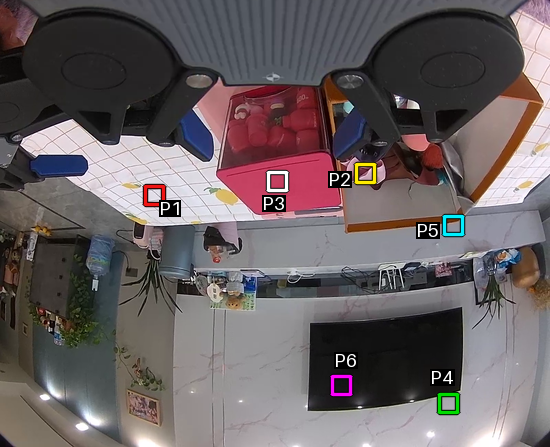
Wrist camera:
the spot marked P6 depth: 1.5 metres
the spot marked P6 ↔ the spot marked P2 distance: 1.7 metres
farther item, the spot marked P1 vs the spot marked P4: the spot marked P4
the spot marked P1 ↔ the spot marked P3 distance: 0.4 metres
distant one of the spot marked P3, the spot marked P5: the spot marked P5
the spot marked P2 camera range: 0.4 metres
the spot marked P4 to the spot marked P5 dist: 1.4 metres
